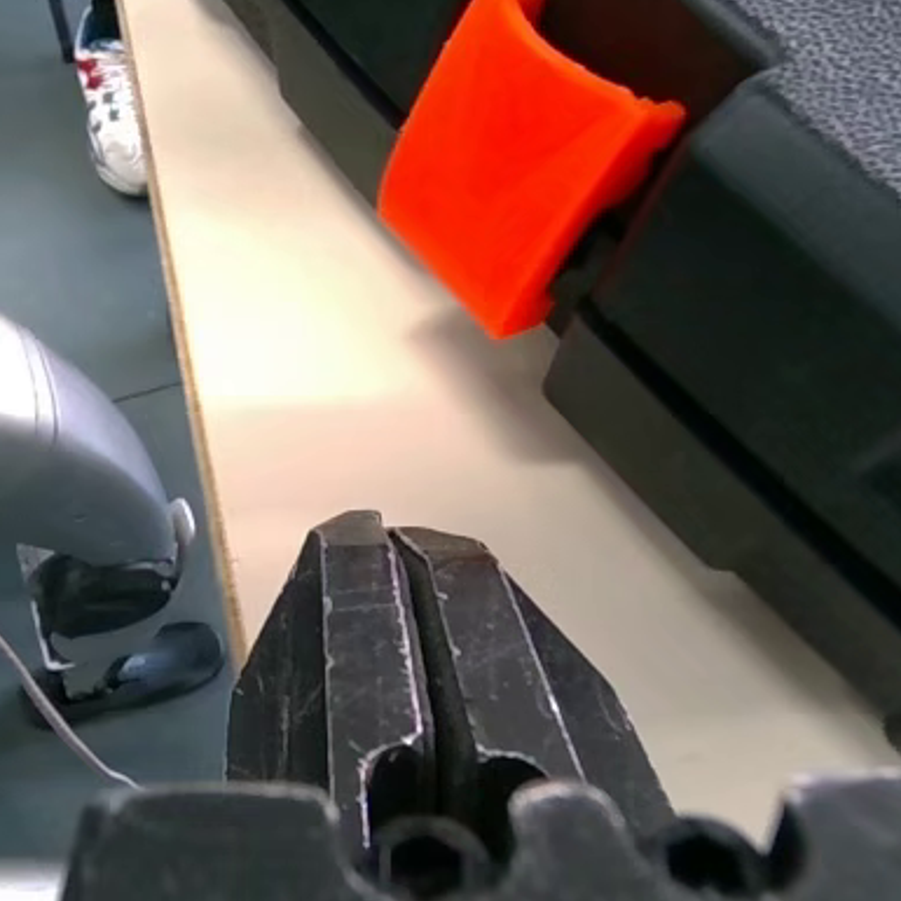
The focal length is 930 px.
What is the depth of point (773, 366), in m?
0.110
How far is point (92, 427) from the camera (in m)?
0.430
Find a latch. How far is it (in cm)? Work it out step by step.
Location: (523, 155)
Endpoints: (428, 270), (576, 62)
Span in pixels = sqrt((576 - 428)^2 + (270 - 62)^2) = 255 px
Physical span: about 3.5 cm
Distance from the camera = focal length * physical span / span in pixels = 930 * 3.5 / 255 = 12.8 cm
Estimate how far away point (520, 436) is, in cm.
14.3
